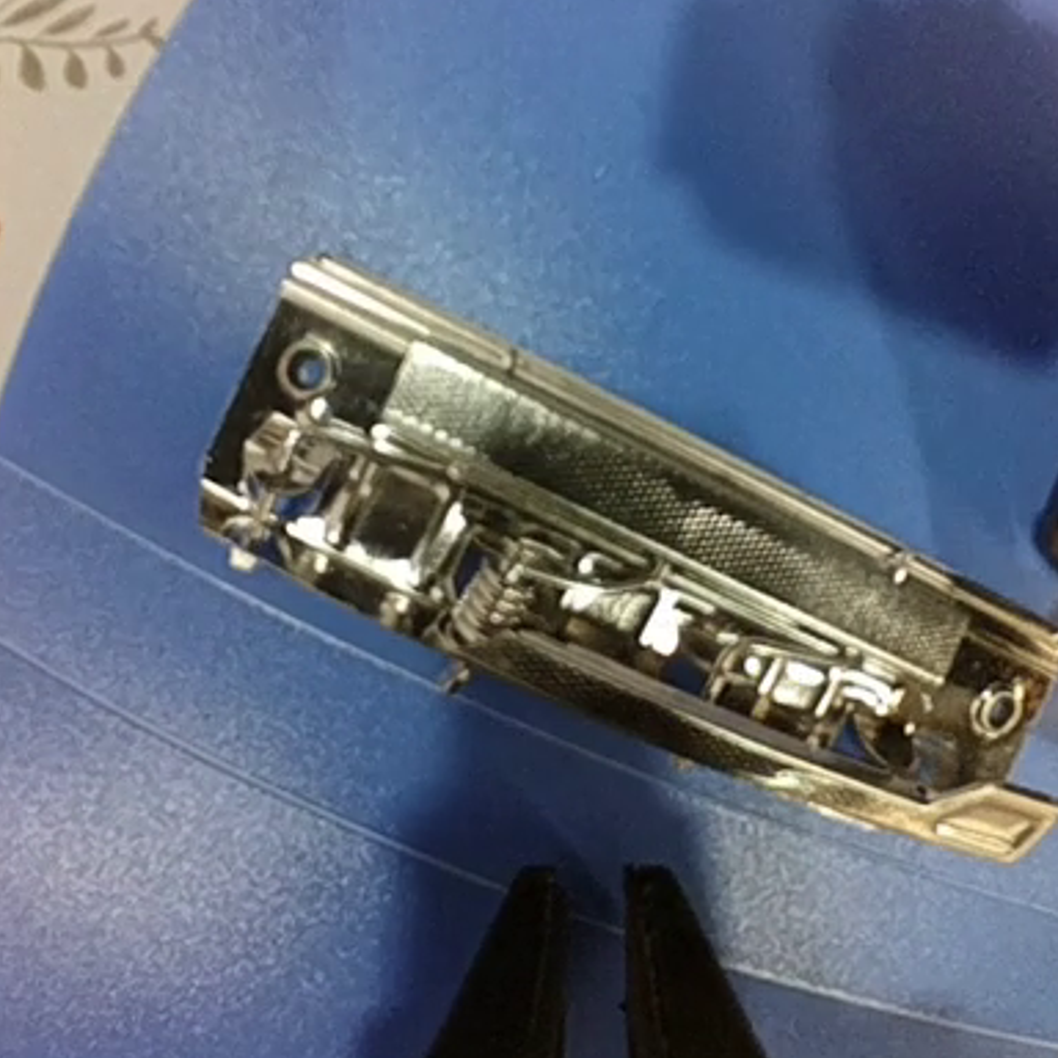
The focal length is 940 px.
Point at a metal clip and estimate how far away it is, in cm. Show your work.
Position in the image: (632, 577)
Endpoints: (594, 713), (716, 451)
Size in the image = sqrt((716 - 594)^2 + (713 - 451)^2) = 289 px
True size ≈ 3.0 cm
Depth = focal length * true size / size in the image = 940 * 3.0 / 289 = 9.8 cm
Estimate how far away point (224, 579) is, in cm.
9.4
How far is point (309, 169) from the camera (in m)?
0.10
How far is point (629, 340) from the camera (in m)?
0.10
